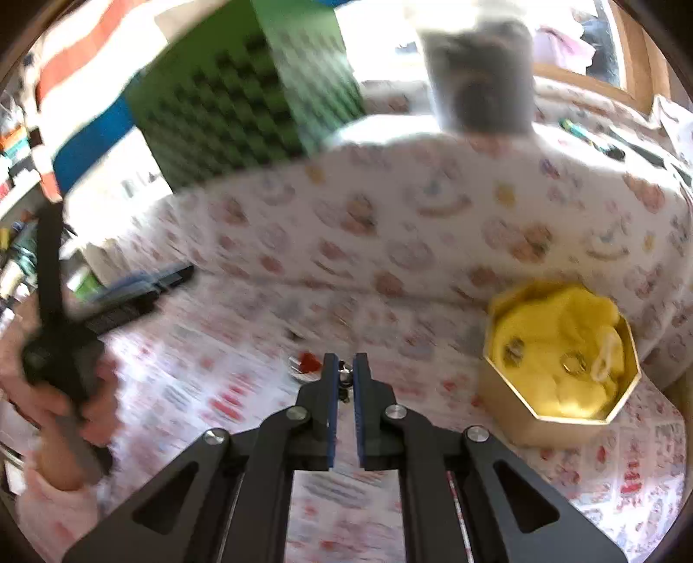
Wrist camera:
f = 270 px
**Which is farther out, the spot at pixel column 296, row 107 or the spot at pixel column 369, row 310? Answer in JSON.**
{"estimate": "spot at pixel column 369, row 310"}

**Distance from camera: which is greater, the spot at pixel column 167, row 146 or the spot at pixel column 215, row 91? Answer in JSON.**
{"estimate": "spot at pixel column 167, row 146"}

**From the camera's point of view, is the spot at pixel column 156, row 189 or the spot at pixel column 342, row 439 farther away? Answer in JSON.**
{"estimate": "spot at pixel column 156, row 189"}

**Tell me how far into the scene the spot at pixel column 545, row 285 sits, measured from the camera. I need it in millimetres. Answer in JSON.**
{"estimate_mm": 164}

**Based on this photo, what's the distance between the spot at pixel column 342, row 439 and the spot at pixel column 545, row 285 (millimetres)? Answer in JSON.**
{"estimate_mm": 189}

